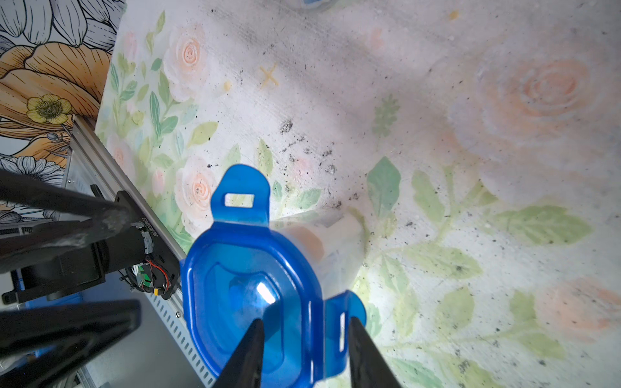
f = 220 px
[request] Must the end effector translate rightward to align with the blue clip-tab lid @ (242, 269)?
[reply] No
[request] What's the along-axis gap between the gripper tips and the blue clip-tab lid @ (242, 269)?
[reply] 0.023 metres
